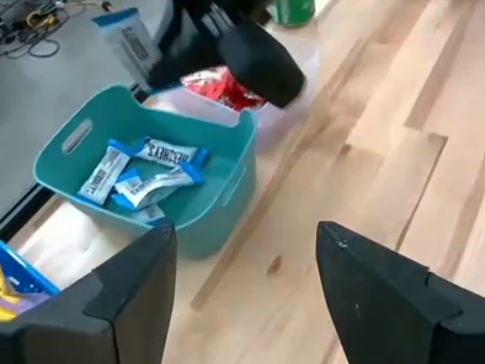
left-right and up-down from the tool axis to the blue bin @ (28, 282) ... left: 17.3cm; down: 16.0cm
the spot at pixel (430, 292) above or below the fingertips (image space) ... below
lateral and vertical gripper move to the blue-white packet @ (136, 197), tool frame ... left: 8.5cm; down: 10.4cm
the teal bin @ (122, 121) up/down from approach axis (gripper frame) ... down: 5.1cm
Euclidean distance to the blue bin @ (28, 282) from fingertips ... 30.9cm
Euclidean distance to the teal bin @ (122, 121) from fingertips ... 37.8cm
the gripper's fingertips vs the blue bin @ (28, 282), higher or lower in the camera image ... higher
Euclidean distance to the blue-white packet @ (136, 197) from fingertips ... 29.2cm
